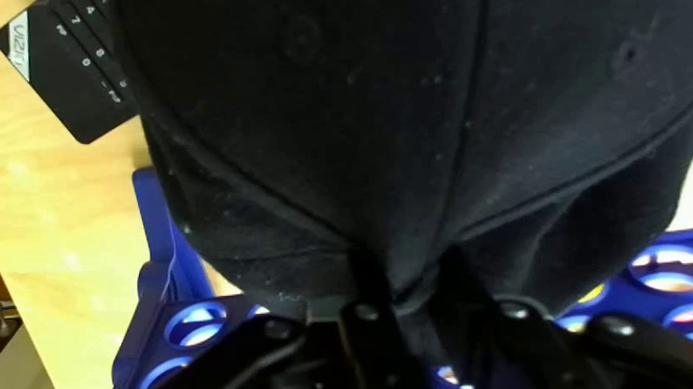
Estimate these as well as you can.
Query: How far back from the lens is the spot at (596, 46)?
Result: about 12.7 cm
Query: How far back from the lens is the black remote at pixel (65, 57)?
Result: about 23.7 cm
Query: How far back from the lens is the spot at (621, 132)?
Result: about 13.6 cm
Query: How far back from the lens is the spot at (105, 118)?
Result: about 25.0 cm
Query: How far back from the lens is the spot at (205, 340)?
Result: about 23.8 cm
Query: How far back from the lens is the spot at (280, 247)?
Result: about 15.6 cm
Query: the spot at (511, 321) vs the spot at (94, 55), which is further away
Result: the spot at (94, 55)
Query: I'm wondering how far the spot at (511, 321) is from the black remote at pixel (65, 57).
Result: about 19.7 cm
